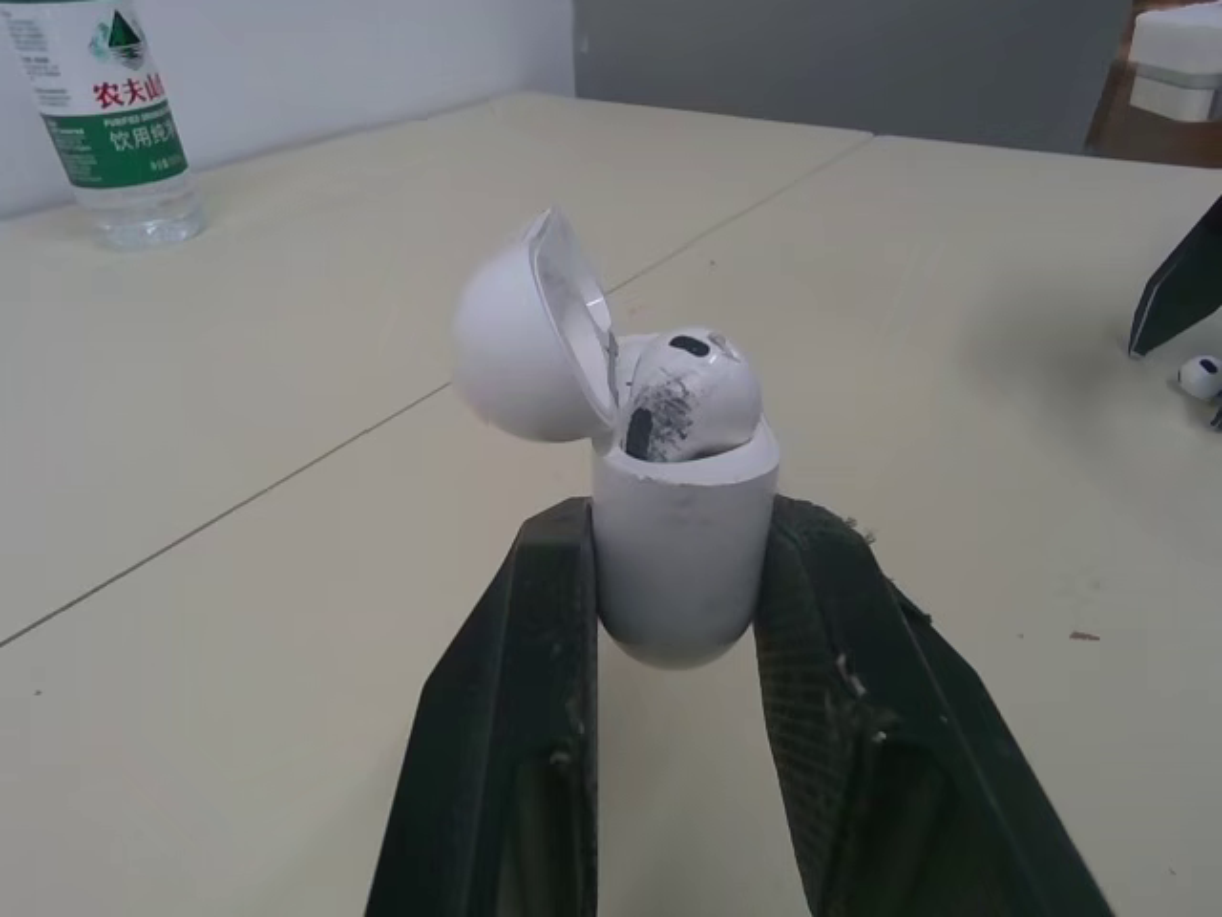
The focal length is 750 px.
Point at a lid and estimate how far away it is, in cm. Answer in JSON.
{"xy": [531, 319], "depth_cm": 7.0}
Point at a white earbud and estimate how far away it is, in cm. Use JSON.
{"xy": [1190, 377], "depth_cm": 28.1}
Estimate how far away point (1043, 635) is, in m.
0.19
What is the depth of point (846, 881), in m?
0.07
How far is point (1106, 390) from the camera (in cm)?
29.0
